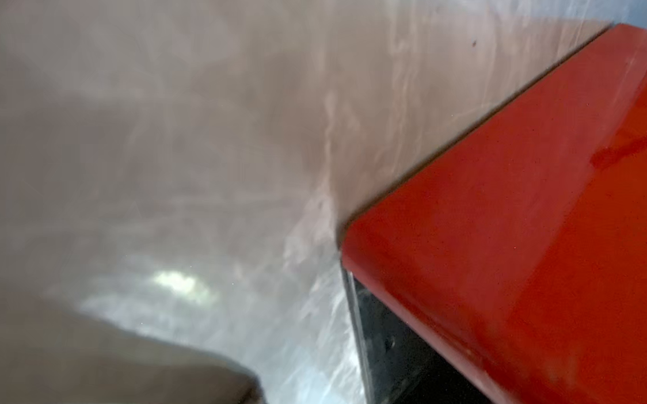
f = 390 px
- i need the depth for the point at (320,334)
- I'd say 0.107 metres.
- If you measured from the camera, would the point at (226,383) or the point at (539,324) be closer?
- The point at (539,324), it seems.
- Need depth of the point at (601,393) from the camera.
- About 0.060 metres.
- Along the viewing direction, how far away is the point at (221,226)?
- Its depth is about 0.074 metres.
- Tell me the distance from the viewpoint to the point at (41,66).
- It's roughly 0.050 metres from the lens.
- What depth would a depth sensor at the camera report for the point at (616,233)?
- The camera is 0.083 metres from the point at (616,233).
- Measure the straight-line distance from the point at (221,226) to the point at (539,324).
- About 0.063 metres.
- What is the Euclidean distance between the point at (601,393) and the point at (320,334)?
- About 0.067 metres, straight-line.
